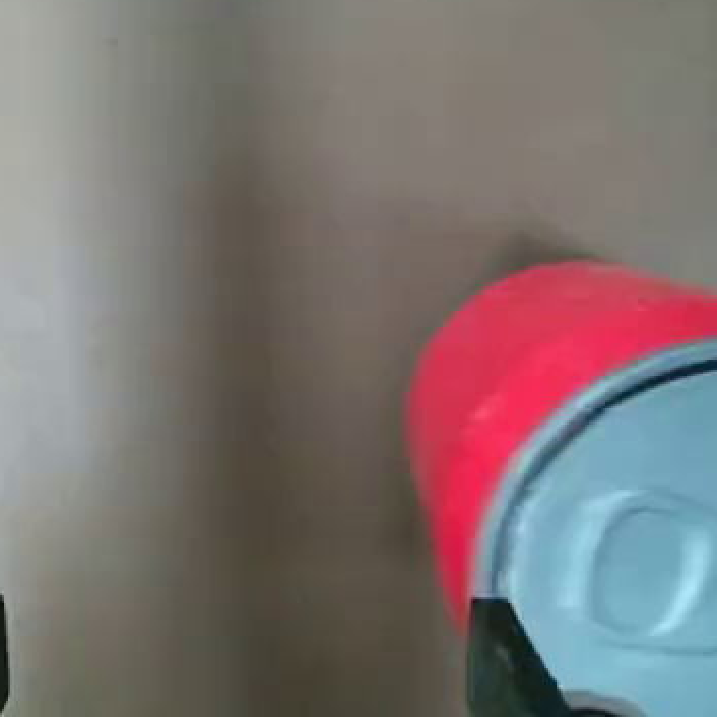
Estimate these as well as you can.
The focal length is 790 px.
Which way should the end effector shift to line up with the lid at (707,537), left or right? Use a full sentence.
With respect to the fingers, the lid at (707,537) is located on the right.
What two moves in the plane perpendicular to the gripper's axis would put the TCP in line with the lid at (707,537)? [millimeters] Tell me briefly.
It's 150 mm right and 25 mm down.
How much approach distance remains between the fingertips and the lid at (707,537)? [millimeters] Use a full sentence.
The axial distance from the jaws to the lid at (707,537) is 109 mm.
